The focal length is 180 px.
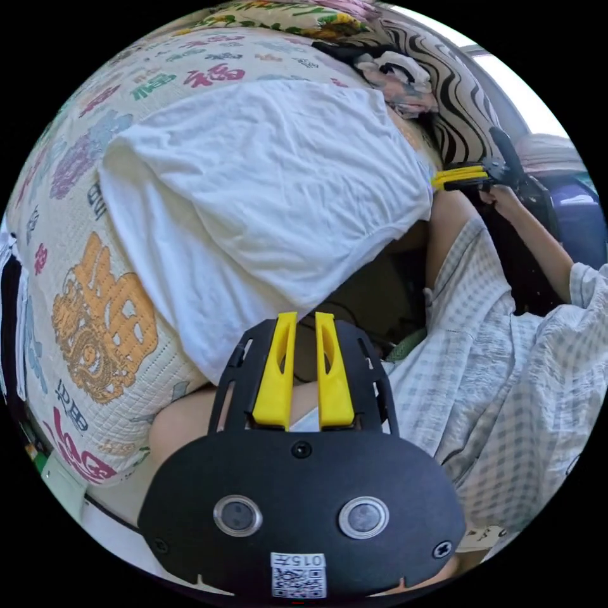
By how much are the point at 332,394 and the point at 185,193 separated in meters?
0.209

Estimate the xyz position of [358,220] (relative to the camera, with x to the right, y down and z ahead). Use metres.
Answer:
(0.066, -0.118, 0.209)

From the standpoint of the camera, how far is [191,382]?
165mm

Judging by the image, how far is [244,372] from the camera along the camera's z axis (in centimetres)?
7.7

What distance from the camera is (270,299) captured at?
0.590 ft

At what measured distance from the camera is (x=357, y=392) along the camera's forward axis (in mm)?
69

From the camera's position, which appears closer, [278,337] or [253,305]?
[278,337]

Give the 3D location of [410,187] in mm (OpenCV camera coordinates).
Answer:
(186, -224, 245)

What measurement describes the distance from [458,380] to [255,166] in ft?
1.106

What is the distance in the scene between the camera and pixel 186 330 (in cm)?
14.2

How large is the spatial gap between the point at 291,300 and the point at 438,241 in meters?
0.356

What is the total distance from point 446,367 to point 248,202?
0.300 meters

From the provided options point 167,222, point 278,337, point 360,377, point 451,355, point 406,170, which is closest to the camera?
point 360,377

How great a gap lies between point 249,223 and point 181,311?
10.5cm

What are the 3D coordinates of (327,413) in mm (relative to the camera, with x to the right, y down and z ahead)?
(8, 40, 62)

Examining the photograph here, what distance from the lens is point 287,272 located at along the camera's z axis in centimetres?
18.0

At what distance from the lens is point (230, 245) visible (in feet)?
0.495

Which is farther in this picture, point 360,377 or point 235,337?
point 235,337

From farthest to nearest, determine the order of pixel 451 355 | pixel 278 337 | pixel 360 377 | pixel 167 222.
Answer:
pixel 451 355 → pixel 167 222 → pixel 278 337 → pixel 360 377

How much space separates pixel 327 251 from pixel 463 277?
250 mm

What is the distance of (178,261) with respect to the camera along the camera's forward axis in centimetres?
13.5

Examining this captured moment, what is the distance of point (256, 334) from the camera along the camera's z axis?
3.87 inches

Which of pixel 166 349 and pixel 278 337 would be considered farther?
pixel 166 349
